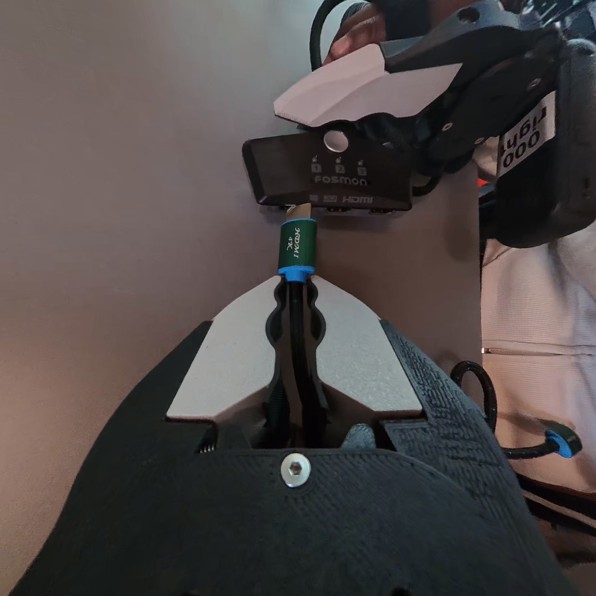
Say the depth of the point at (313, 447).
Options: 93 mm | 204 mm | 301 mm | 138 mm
138 mm
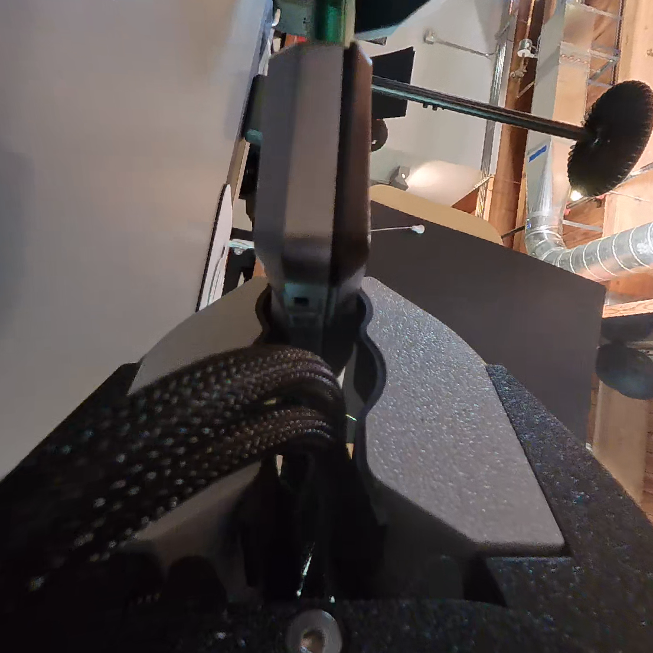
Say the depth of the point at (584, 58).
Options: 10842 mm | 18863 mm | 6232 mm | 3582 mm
3582 mm
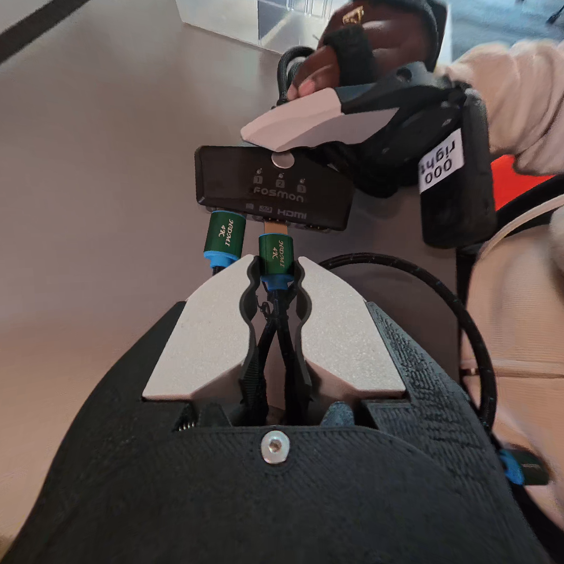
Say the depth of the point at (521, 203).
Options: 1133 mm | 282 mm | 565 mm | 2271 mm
282 mm
